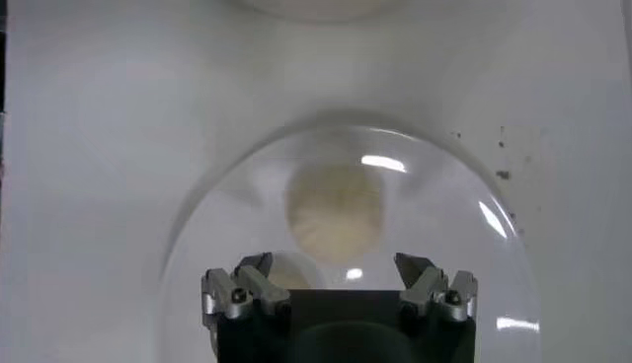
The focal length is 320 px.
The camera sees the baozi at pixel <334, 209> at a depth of 26.9 centimeters.
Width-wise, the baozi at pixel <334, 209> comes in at 8.2 centimeters.
